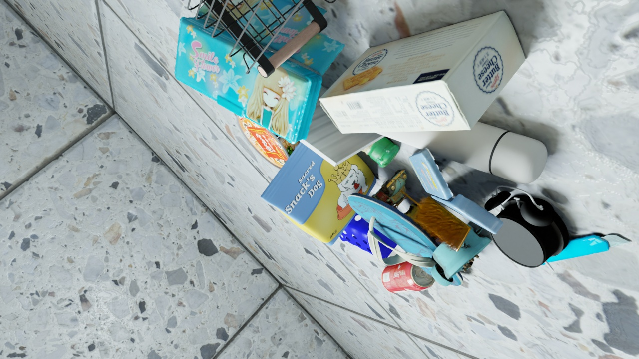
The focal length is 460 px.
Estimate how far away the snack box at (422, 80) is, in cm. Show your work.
Edges: (323, 110), (524, 54)
Actual span across the line of sight ≈ 22.5 cm
Span in the image = √((524 − 323)² + (110 − 54)²) = 209 px
Distance = focal length × actual span / span in the image = 460 × 22.5 / 209 = 49.5 cm
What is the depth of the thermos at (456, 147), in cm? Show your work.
Edges: (389, 133), (535, 180)
Actual span across the line of sight ≈ 18.6 cm
Span in the image = √((535 − 389)² + (180 − 133)²) = 153 px
Distance = focal length × actual span / span in the image = 460 × 18.6 / 153 = 55.9 cm
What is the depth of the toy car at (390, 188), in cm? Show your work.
Edges: (375, 198), (404, 170)
Actual span across the line of sight ≈ 6.9 cm
Span in the image = √((404 − 375)² + (198 − 170)²) = 40 px
Distance = focal length × actual span / span in the image = 460 × 6.9 / 40 = 79.3 cm
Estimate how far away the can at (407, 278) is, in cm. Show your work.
Edges: (381, 281), (433, 278)
Actual span across the line of sight ≈ 11.2 cm
Span in the image = √((433 − 381)² + (281 − 278)²) = 52 px
Distance = focal length × actual span / span in the image = 460 × 11.2 / 52 = 99.1 cm
